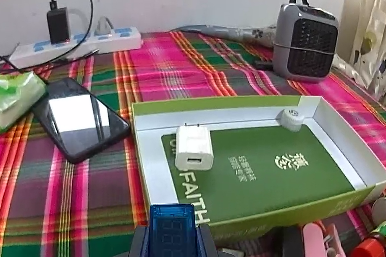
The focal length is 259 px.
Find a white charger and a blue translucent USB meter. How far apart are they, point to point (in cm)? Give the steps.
White charger: at (194, 147), depth: about 22.3 cm
Blue translucent USB meter: at (172, 254), depth: about 10.6 cm
Gap across the image: about 5.7 cm
Depth gap = 22.3 - 10.6 = 11.7 cm
Distance = sqrt(gap across the image^2 + depth gap^2) = sqrt(5.7^2 + 11.7^2) = 13.0 cm
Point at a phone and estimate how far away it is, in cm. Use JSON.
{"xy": [82, 124], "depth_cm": 26.3}
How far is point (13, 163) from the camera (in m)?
0.23
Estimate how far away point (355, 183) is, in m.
0.23
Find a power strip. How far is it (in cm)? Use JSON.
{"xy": [82, 44], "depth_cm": 41.1}
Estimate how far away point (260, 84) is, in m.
0.37
